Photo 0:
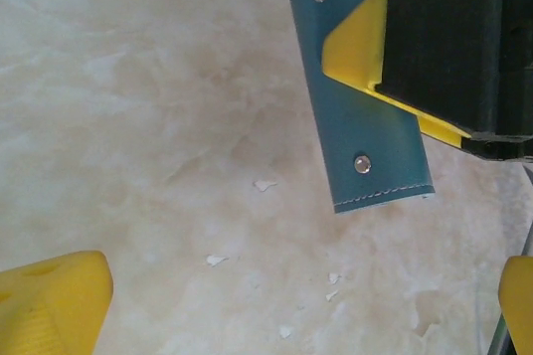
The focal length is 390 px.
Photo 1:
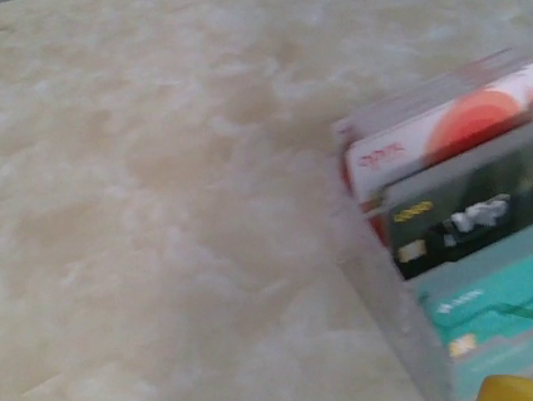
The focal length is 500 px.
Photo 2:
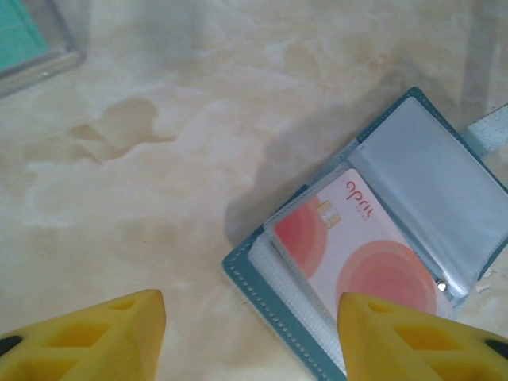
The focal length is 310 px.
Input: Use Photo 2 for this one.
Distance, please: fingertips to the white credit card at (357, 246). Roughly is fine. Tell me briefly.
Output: Distance is 3 inches.
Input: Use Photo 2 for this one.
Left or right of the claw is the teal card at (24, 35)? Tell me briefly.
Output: The answer is left.
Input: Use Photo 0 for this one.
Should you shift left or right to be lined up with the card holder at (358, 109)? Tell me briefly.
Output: Right, as far as I can tell.
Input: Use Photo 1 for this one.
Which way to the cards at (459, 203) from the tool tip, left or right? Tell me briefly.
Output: right
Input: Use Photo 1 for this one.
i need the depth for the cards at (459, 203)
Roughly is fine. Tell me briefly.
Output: About 8 inches from the camera.
